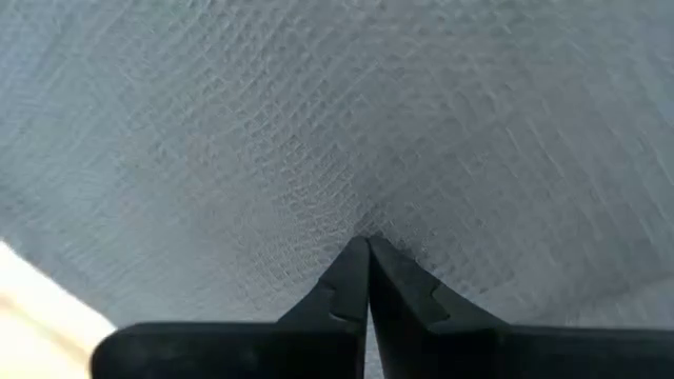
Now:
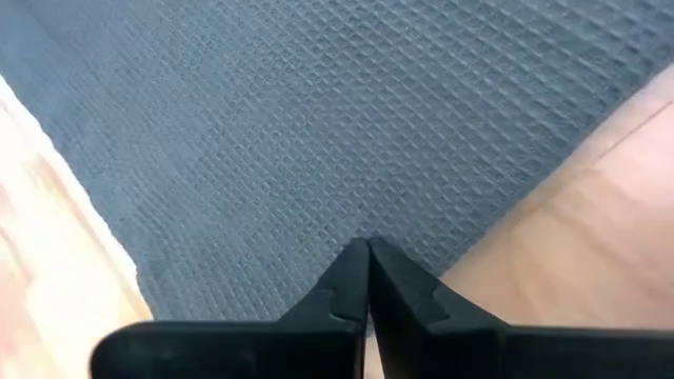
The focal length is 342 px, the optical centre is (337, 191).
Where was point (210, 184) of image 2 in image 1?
[105, 270]
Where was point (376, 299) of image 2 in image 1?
on the gripper
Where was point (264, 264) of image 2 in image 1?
hidden
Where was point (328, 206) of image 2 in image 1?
[216, 284]
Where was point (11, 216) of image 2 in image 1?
out of view
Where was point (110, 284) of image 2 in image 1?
[45, 353]
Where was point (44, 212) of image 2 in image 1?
out of view
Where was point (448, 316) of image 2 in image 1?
on the gripper
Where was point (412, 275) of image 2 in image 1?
on the gripper
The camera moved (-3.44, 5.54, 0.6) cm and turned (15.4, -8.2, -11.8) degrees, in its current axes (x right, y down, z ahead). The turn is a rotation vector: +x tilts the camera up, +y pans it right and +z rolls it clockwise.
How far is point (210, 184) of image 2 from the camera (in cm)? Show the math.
Match in image 1: (105, 270)
Lens distortion: small
Without the rotation = (105, 270) rotated by (-15.4, 8.2, 11.8) degrees = (135, 317)
Disparity in y = 317 − 184 = 133 px
Pixels from centre = 317 − 191 = 126 px
Depth = (focal length × move down − pixels from centre × move ahead) / disparity = (342 × 5.54 − 126 × 0.6) / 133 = (1894.68 − 75.6) / 133 = 1819.08 / 133 = 13.7 cm
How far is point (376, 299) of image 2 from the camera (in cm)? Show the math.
Match in image 1: it moves with the camera, so can't triangulate
Estimated depth ≈ 8.9 cm
